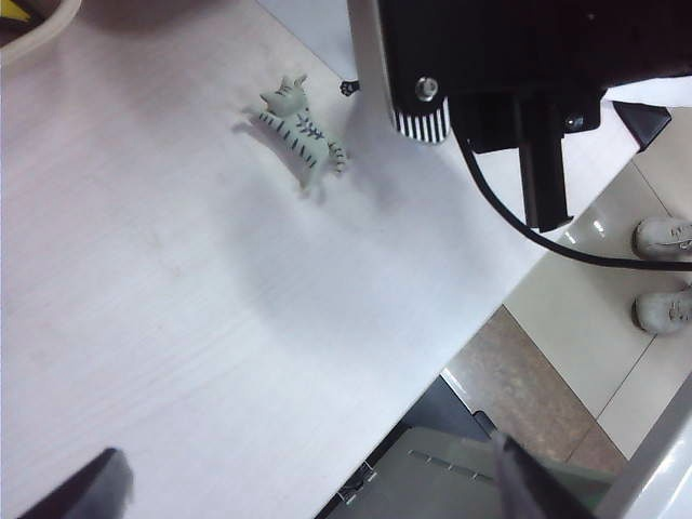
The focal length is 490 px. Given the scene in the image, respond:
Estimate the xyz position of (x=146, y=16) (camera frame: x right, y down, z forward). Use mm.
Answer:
(-103, -120, 243)

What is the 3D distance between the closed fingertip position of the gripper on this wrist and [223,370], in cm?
15.6

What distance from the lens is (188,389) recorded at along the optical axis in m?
0.234

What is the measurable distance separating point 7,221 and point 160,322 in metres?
0.078

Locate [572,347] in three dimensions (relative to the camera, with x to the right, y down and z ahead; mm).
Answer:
(543, 217, 1233)

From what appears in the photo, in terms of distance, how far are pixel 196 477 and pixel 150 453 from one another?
0.024 meters

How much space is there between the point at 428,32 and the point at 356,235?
0.430 feet

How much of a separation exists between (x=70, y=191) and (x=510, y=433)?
3.713 ft

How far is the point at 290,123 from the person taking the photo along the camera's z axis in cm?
25.4

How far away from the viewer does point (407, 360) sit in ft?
0.905

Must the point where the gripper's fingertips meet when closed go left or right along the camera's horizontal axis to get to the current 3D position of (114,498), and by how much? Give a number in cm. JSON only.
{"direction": "left", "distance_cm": 3.5}

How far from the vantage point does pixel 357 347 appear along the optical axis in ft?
0.873

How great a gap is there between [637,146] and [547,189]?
0.192m

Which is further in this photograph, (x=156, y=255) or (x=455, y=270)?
(x=455, y=270)

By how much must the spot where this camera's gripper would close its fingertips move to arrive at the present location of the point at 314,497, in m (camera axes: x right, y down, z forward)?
(-0.012, 0.082, 0.155)

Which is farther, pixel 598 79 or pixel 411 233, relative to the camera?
pixel 411 233

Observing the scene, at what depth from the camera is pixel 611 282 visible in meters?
1.299

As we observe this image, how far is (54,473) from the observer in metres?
0.211

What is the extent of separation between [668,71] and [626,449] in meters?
1.360

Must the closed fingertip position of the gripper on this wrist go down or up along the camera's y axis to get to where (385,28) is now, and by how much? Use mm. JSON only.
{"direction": "up", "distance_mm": 110}

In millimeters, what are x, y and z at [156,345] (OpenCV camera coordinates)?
(-93, 40, 231)

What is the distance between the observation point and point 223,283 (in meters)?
0.244

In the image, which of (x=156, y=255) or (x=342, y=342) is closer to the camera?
(x=156, y=255)

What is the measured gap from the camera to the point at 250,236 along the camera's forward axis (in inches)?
9.88

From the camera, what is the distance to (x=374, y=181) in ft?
0.916

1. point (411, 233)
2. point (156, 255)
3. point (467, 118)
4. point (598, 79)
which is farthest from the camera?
point (411, 233)

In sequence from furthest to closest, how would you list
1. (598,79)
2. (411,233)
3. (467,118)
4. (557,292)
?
(557,292)
(411,233)
(467,118)
(598,79)
